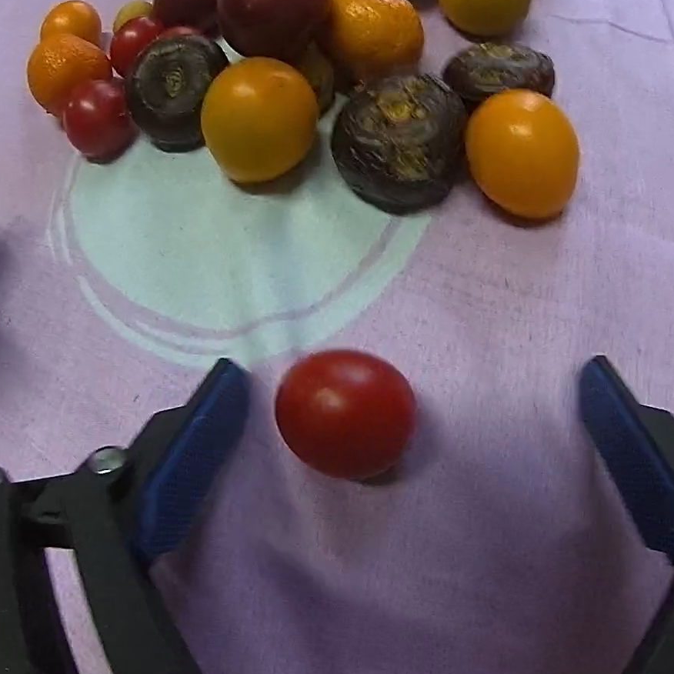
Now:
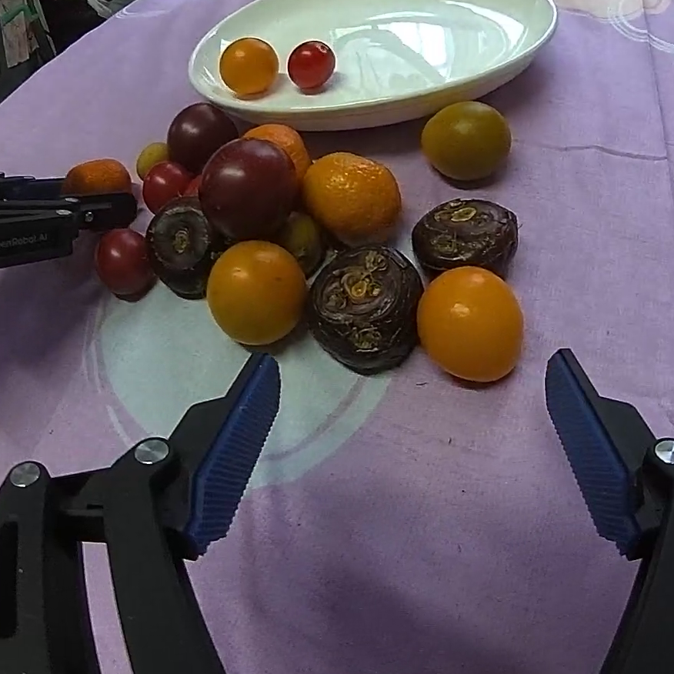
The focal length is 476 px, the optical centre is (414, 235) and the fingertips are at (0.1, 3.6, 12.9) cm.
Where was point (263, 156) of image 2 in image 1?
out of view
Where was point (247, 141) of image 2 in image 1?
out of view
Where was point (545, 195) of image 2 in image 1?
[564, 58]
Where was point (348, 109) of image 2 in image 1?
out of view
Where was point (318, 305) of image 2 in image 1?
[352, 129]
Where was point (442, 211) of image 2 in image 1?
[475, 51]
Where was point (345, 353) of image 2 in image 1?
[380, 185]
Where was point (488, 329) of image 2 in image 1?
[548, 152]
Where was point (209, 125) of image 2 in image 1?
out of view
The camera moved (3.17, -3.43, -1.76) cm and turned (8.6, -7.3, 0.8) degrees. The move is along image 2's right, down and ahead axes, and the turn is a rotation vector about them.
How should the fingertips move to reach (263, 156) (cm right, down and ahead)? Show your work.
In image 1: out of view, so can't triangulate
Depth: about 16.1 cm
Right of the camera: about -5.3 cm
Down from the camera: about -2.8 cm
From the fingertips = (right, down, depth) - fingertips = (-5.3, -2.8, 16.1) - (0.1, 3.6, 12.9) = (-5.4, -6.4, 3.2) cm
Would the fingertips close on that exact spot? no
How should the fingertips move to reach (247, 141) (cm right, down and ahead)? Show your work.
In image 1: out of view, so can't triangulate
Depth: about 16.4 cm
Right of the camera: about -6.1 cm
Down from the camera: about -3.4 cm
From the fingertips = (right, down, depth) - fingertips = (-6.1, -3.4, 16.4) - (0.1, 3.6, 12.9) = (-6.2, -7.0, 3.5) cm
Would the fingertips close on that exact spot? no
